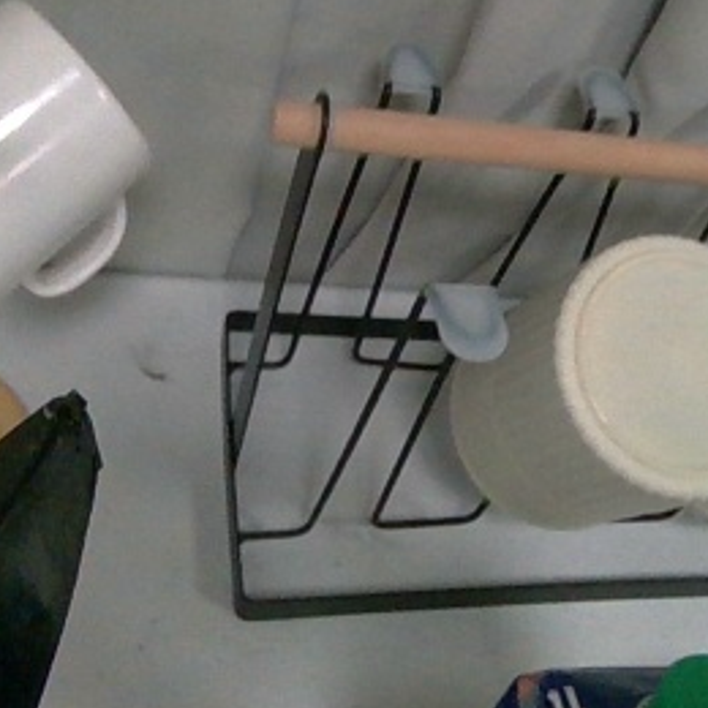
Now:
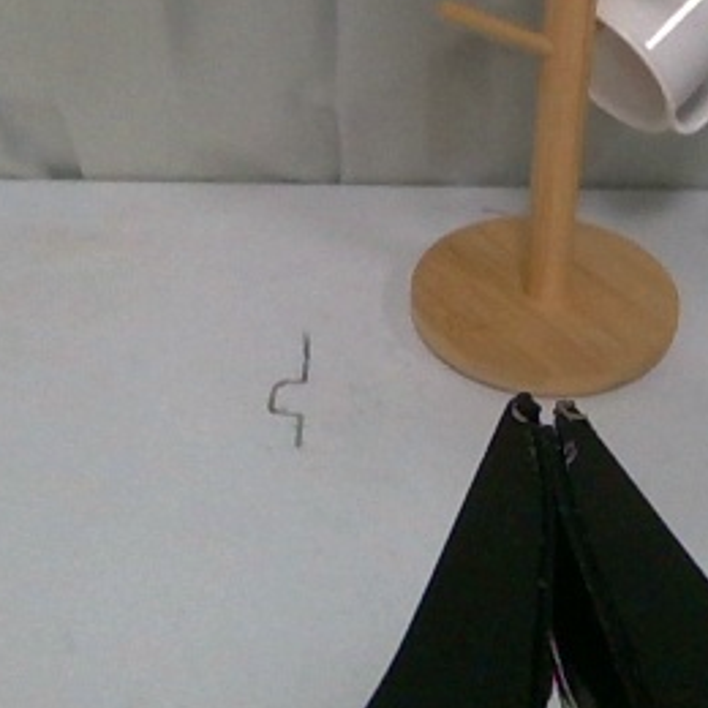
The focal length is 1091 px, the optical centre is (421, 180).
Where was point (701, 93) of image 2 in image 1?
[76, 246]
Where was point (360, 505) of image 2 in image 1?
out of view
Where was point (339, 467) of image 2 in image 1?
out of view
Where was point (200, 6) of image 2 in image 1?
out of view
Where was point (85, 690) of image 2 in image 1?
out of view
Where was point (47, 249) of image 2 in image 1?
out of view
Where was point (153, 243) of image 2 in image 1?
out of view
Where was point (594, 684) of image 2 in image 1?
on the gripper
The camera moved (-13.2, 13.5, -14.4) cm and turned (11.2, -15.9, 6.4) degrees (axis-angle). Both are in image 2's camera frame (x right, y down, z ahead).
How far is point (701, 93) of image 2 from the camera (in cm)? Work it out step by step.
Same point in image 1: (76, 246)
Lens distortion: small
With the camera's turn undone = (76, 246) rotated by (-11.2, 15.9, -6.4) degrees = (405, 479)
Shift in y = 479 − 93 = 386 px
Pixels from centre = 479 − 180 = 299 px
Depth = (focal length × move down − pixels from centre × move ahead) ÷ shift = (1091 × 13.5 − 299 × (-14.4)) ÷ 386 = (14728.5 − (-4305.6)) ÷ 386 = 19034.1 ÷ 386 = 49.3 cm
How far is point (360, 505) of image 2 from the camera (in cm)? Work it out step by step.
Same point in image 1: out of view, so can't triangulate
Depth ≈ 41.3 cm
